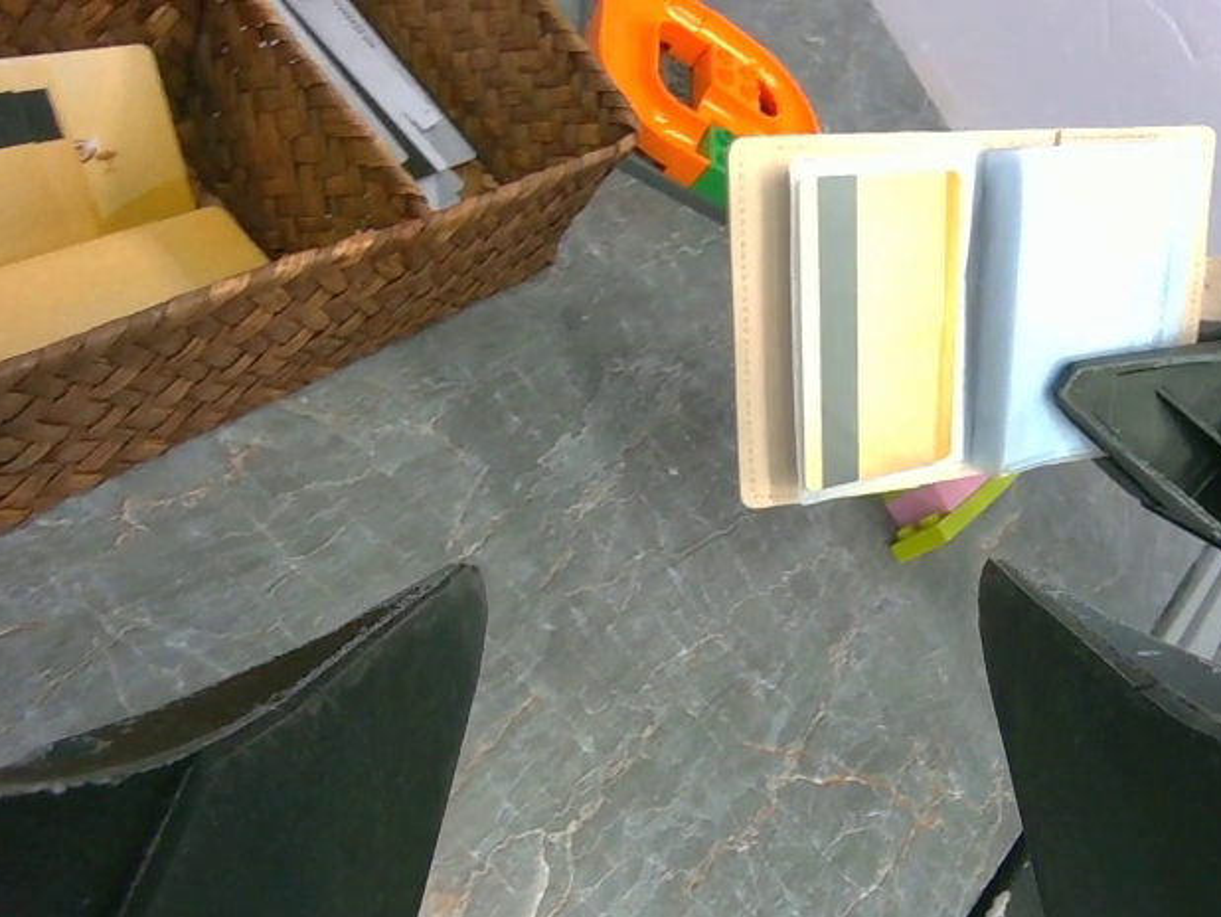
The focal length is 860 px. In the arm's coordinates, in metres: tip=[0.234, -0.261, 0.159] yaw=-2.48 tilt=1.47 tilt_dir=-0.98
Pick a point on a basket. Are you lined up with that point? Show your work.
Basket: pixel (14, 435)
Where the gripper would land if lowered straight down: (433, 762)
Gap right in the picture ~ -0.116 m
Gap up in the picture ~ 0.040 m
Picture right, in the arm's axes = (cos(yaw), sin(yaw)) = (cos(-2.48), sin(-2.48)) = (-0.789, -0.614)
Picture up, in the arm's axes = (-sin(yaw), cos(yaw)) = (0.614, -0.789)
Move = gap right * picture right + gap up * picture up = -0.116 * (-0.789, -0.614) + 0.040 * (0.614, -0.789) = (0.116, 0.040) m
Target = tip + move = (0.234, -0.261) + (0.116, 0.040) = (0.350, -0.221) m
Length of the move = sqrt(0.116**2 + 0.040**2) = 0.123 m
Lined up (within 0.02 m)? 0.123 >= 0.02, so no
